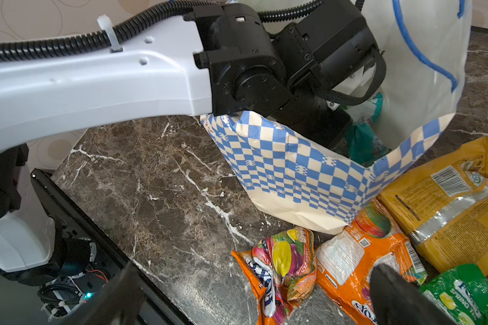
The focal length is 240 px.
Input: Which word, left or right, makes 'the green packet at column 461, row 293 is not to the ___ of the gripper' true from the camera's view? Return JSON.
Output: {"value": "left"}
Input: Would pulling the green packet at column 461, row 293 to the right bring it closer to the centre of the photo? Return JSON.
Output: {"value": "no"}
